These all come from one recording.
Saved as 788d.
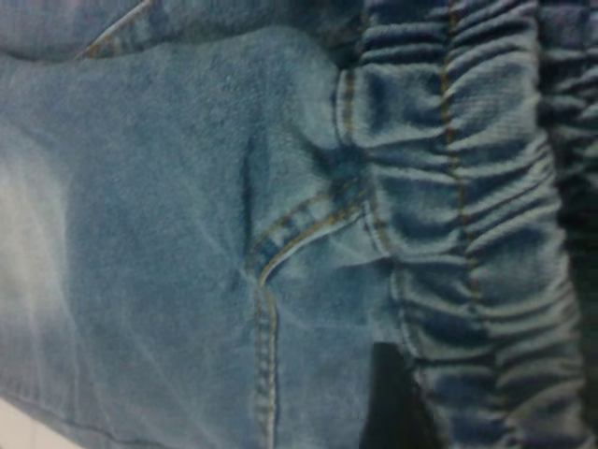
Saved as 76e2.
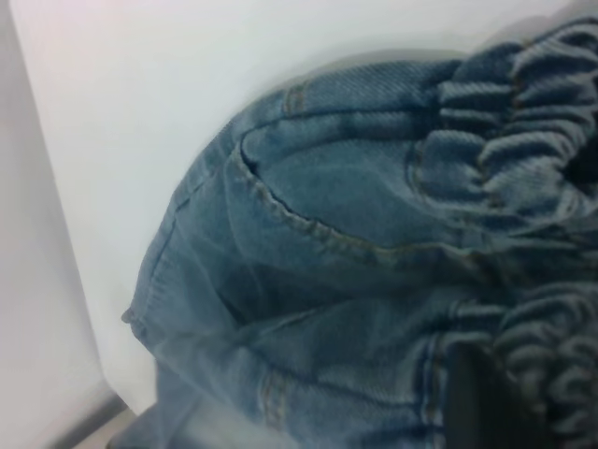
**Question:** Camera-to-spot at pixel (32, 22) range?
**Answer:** Around 39.0 cm

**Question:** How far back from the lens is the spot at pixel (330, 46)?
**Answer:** Around 22.0 cm

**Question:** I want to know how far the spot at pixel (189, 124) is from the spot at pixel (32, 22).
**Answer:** Around 15.9 cm

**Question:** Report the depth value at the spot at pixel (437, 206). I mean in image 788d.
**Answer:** Around 12.6 cm

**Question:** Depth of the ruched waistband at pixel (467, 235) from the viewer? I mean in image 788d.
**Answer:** Around 12.2 cm

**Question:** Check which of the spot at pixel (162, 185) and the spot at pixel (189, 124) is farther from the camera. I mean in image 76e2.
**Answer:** The spot at pixel (162, 185)

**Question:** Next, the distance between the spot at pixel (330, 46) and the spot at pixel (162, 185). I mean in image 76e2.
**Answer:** Around 20.3 cm

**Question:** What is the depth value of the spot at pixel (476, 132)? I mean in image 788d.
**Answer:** Around 11.8 cm

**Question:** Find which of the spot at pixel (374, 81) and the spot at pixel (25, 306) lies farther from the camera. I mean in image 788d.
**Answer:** The spot at pixel (25, 306)

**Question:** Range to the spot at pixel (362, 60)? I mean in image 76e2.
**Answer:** Around 21.2 cm

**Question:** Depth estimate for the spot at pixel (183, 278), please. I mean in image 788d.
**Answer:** Around 22.2 cm

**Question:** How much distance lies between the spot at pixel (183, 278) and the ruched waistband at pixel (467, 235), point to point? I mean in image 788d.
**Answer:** Around 12.9 cm

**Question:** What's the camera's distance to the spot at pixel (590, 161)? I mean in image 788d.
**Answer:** Around 11.2 cm

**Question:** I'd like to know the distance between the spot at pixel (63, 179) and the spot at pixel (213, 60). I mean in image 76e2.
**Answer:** Around 31.4 cm

